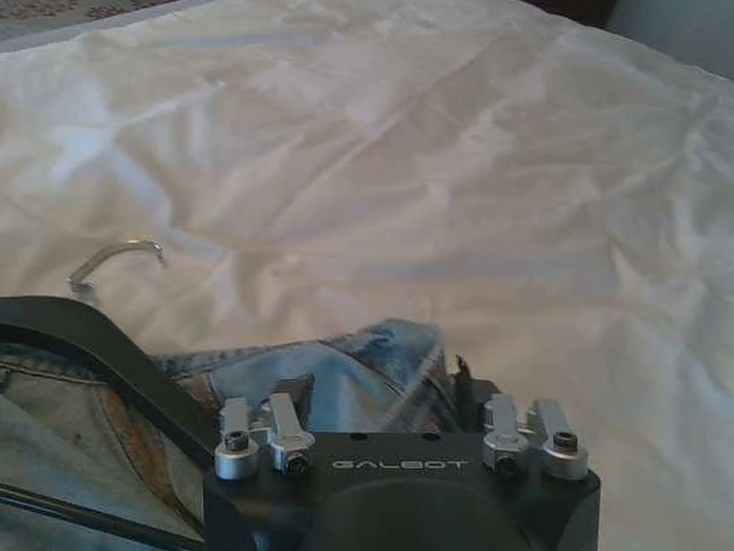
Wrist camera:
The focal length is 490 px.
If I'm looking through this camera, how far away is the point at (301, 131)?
56.5 centimeters
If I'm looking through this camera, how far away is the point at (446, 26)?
94.8 centimeters
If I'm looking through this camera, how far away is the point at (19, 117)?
50.1 centimeters
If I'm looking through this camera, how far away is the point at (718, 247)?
54.6 centimeters
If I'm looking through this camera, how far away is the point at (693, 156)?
75.0 centimeters
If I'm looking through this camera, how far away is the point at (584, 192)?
57.7 centimeters
